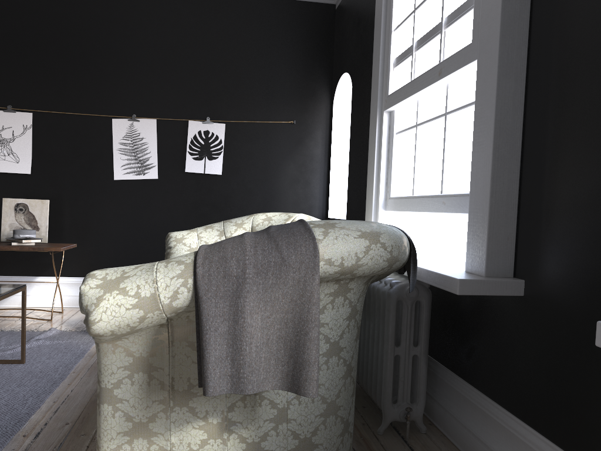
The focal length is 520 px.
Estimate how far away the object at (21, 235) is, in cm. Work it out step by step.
Endpoints: (6, 238), (36, 236)
True span: about 29.1 cm
Span in the image = sqrt((36 - 6)^2 + (238 - 236)^2) = 30 px
Distance = focal length * true span / span in the image = 520 * 29.1 / 30 = 504.4 cm
